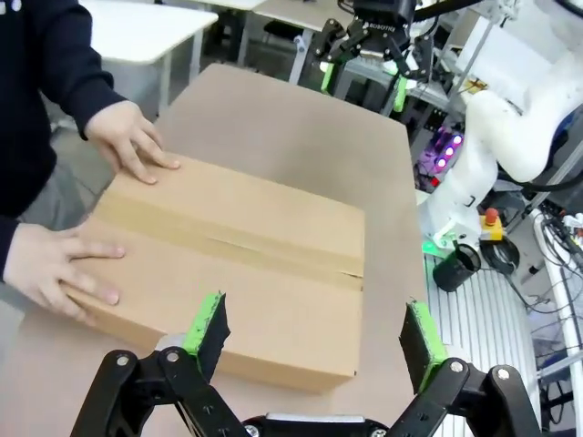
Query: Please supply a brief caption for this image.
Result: Hands on a cardboard box before a robotic gripper
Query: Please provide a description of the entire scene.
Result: A closed cardboard box rests on a tan tabletop while a person in a dark top places both hands on it. Black gripper fingers with bright green pads extend into the foreground, and another gripper with green-padded fingers appears at the top. A white robot arm, cables and other equipment are visible on the right, with white tables in the background.
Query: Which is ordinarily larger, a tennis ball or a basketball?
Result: A basketball
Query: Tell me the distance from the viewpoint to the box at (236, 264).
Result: The distance between the camera and the box at (236, 264) comes out to 0.374 metres.
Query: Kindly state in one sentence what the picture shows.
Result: The picture shows a person resting both hands on a cardboard box on a table, viewed from behind a black gripper with green pads in a robotics workspace.
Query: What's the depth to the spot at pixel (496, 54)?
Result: The depth of the spot at pixel (496, 54) is 1.351 metres.
